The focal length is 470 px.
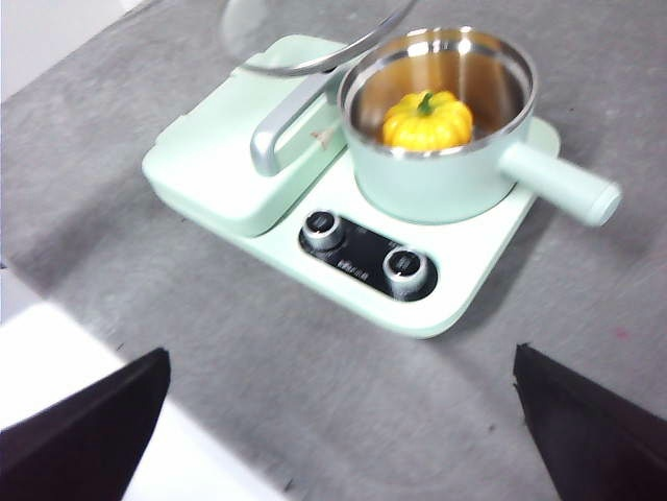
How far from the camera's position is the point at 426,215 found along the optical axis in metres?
0.40

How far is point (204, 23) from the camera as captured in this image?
798mm

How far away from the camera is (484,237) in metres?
0.39

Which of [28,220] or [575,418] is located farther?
[28,220]

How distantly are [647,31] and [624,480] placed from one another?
0.67 m

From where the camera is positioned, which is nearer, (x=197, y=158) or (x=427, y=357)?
(x=427, y=357)

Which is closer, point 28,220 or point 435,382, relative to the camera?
point 435,382

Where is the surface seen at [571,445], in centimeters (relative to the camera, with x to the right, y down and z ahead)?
(4.7, 4.0, 9.6)

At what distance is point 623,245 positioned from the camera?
42.4 centimetres

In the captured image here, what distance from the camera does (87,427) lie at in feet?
0.29

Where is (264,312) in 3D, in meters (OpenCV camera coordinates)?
(-0.075, 0.061, 0.451)

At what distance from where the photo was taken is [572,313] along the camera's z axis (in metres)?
0.40

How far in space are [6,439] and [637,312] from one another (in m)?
0.43

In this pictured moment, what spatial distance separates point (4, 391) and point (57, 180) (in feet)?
0.96

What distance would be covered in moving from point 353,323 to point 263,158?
16.9 centimetres

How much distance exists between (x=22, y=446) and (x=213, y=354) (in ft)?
1.22

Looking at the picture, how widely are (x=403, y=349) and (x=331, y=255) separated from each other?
0.10 meters

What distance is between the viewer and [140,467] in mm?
388

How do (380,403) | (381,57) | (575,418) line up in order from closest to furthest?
1. (575,418)
2. (380,403)
3. (381,57)

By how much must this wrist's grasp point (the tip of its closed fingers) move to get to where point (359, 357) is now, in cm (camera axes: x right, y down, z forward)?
(1.4, 6.5, 28.4)

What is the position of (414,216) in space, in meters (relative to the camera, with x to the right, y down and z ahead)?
(0.062, -0.028, 0.402)

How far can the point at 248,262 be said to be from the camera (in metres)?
0.49

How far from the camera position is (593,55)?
57.1 centimetres

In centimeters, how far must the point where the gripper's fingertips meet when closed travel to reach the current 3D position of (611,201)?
26.7

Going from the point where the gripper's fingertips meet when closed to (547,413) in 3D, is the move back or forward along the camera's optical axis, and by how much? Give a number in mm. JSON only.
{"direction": "back", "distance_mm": 19}

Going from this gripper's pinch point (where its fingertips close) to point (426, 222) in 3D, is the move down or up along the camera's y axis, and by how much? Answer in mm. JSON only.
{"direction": "up", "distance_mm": 52}

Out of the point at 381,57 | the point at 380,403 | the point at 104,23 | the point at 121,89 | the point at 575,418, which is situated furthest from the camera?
the point at 104,23
